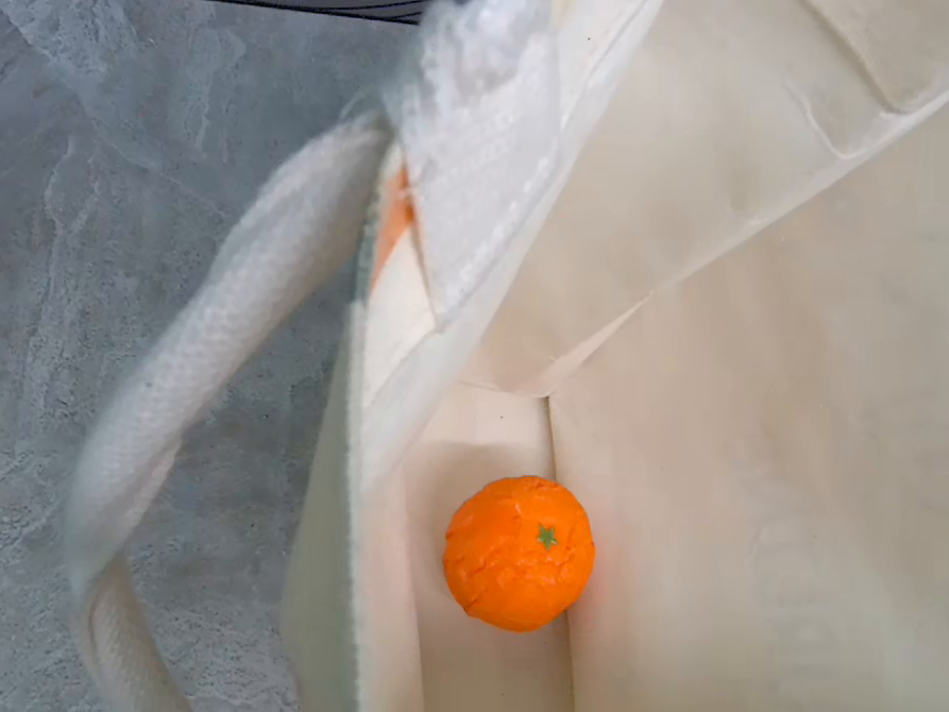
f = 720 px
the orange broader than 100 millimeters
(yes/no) no
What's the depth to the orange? About 321 millimeters from the camera.
